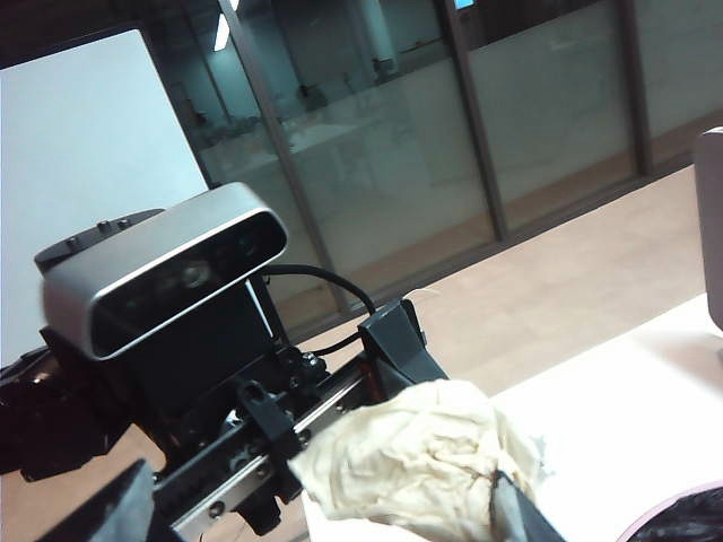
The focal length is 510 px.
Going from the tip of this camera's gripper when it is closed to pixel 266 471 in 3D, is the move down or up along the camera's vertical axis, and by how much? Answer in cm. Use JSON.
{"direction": "down", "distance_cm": 4.0}

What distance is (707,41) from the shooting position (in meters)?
3.151

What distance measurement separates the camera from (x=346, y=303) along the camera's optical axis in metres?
3.004

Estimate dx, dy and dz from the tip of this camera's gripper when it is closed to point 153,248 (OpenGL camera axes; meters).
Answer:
(-0.054, 0.043, -0.056)

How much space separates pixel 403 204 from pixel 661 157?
1.734m

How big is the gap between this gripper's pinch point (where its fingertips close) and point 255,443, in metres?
0.110

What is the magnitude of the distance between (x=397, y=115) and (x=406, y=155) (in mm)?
223

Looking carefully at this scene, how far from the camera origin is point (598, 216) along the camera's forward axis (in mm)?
3167

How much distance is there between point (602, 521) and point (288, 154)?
95.05 inches

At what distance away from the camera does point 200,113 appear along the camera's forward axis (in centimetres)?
259.2

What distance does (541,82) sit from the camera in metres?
2.998

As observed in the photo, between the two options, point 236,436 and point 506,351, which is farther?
point 506,351

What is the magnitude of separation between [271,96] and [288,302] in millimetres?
1130

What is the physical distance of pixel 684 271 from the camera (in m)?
2.335

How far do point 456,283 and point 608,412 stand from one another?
2.205m

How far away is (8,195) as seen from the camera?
1264 millimetres

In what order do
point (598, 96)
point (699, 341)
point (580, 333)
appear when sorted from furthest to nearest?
point (598, 96) → point (580, 333) → point (699, 341)

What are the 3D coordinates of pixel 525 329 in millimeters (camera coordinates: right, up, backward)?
(717, -272, -2337)

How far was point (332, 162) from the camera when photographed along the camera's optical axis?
2.818m

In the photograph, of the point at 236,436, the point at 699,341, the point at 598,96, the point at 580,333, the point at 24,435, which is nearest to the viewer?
the point at 236,436

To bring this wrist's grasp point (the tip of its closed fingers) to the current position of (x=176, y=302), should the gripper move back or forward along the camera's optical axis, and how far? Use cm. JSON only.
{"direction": "forward", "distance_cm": 6.6}

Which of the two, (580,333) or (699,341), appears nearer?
(699,341)

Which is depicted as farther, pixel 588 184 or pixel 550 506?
pixel 588 184

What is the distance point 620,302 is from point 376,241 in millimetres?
1336

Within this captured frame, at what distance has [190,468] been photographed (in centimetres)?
18.2

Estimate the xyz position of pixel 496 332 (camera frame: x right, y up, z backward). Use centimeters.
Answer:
(59.6, -29.3, -238.6)

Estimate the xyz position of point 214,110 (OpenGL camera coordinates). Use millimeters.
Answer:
(-777, 804, -2601)
